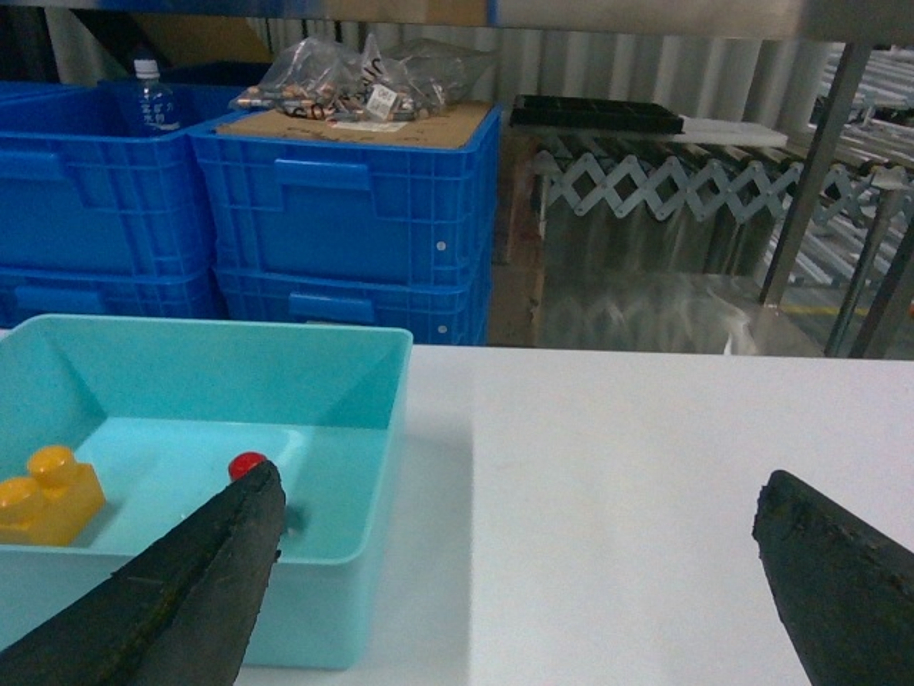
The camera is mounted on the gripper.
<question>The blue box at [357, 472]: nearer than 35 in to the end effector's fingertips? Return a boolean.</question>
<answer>true</answer>
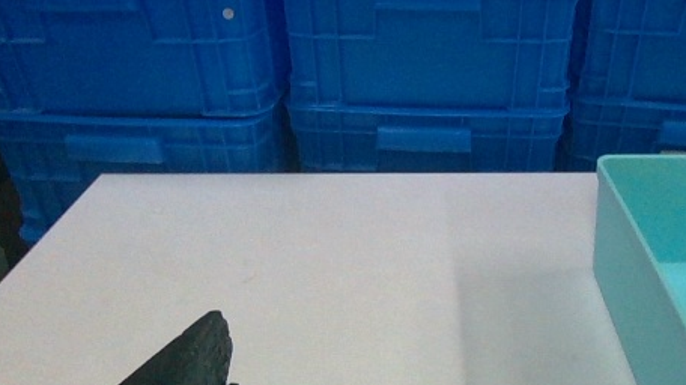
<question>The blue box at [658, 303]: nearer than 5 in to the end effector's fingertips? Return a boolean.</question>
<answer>false</answer>
